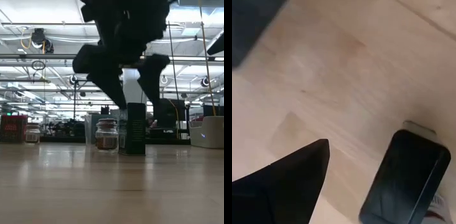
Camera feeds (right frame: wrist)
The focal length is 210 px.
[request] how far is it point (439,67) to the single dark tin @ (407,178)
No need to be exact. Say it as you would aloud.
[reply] Eleven centimetres
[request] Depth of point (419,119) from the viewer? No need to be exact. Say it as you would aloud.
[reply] Seventeen centimetres
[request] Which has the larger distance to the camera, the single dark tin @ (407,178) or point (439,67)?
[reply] Point (439,67)
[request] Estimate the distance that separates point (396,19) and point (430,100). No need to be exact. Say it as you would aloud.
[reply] Eight centimetres
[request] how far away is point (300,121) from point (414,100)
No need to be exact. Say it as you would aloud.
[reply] Eleven centimetres
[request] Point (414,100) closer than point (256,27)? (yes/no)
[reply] Yes
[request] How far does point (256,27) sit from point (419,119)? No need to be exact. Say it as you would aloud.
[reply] Seventeen centimetres
